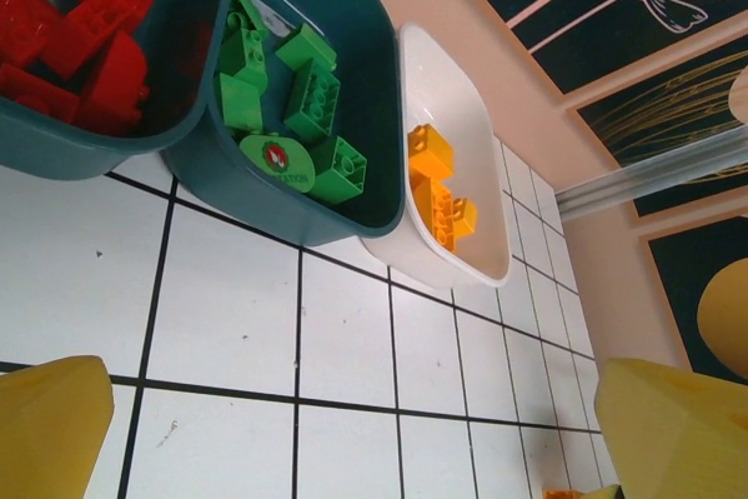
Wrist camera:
Input: Determine the displacement, expressed in the gripper frame, that brings the fingertips to the red lego at pixel (5, 23). Reply in plain English.
Output: 0.156 metres to the left, 0.046 metres up and 0.163 metres forward in the gripper frame.
Input: Tell me how much farther the gripper must advance to line up with the orange-yellow brick at pixel (430, 149). Reply in plain English.
Output: 0.308 metres more.
